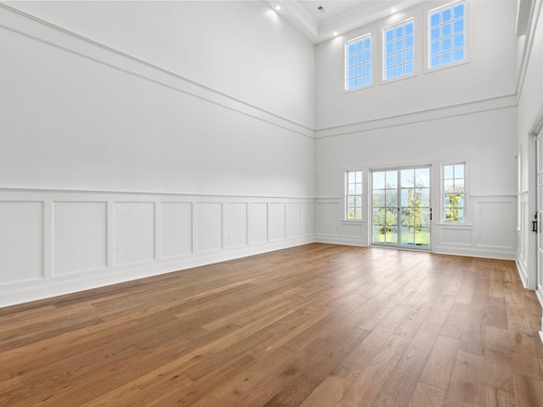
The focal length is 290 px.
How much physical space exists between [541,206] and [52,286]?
5.69m

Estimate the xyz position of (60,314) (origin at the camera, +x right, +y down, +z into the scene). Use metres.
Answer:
(-2.07, 1.09, 2.92)

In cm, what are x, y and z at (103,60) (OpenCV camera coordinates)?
(-224, -191, 396)

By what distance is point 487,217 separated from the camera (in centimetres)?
582

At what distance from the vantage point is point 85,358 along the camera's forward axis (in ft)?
6.77

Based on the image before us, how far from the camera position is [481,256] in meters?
5.85

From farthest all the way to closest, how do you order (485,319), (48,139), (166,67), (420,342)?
(166,67), (48,139), (485,319), (420,342)

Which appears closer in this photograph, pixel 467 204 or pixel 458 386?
pixel 458 386

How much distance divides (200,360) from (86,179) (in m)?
2.95

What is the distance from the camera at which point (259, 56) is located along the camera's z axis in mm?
6573

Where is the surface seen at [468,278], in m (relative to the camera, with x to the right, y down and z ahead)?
(2.86, 1.08, 4.19)

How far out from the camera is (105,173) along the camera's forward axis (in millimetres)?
3994

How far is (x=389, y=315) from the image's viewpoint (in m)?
2.79

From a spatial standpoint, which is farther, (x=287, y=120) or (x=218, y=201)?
(x=287, y=120)

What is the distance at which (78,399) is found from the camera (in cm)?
162

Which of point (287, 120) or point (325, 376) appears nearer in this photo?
point (325, 376)

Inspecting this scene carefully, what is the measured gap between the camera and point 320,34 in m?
8.06

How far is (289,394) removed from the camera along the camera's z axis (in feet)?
5.36

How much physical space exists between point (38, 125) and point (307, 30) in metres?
6.82

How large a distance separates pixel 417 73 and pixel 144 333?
746cm

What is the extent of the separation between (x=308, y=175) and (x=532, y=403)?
689 centimetres

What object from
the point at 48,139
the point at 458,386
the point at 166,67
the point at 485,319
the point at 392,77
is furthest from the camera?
the point at 392,77

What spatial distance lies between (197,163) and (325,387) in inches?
166
